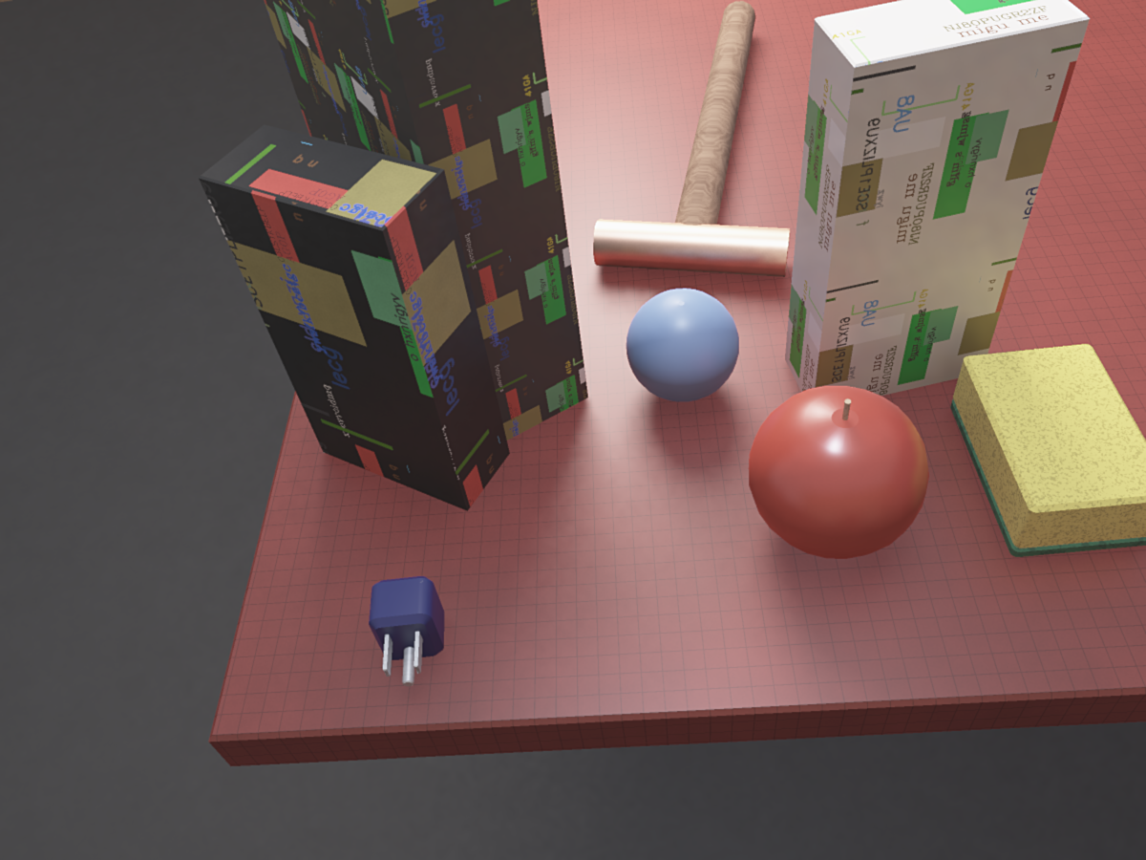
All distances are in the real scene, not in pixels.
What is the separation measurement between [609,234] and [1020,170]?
229mm

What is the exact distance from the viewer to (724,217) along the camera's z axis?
0.605m

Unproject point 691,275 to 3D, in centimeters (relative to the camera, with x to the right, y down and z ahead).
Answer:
(6.9, -9.0, 57.2)

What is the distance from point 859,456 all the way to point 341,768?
1.136 metres

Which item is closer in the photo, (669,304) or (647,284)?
(669,304)

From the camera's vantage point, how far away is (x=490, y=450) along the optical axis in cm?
47.5

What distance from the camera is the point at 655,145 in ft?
2.177

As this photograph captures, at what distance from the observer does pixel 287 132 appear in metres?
0.397

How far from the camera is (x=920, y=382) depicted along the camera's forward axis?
19.47 inches

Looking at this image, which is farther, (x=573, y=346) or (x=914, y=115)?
(x=573, y=346)

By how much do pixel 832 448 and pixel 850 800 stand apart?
1.000 m

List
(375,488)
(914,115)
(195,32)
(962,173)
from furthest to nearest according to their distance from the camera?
(195,32)
(375,488)
(962,173)
(914,115)

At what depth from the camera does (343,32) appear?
1.265 feet

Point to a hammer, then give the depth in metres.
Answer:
[704, 186], 0.585 metres

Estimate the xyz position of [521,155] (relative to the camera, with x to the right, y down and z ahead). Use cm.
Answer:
(-2.1, -11.1, 39.5)

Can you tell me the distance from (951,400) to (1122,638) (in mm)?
139

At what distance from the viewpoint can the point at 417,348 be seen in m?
0.392

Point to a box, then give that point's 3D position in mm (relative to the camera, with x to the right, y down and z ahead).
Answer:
(366, 306), at (-82, -49, 388)

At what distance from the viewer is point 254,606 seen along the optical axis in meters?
0.451
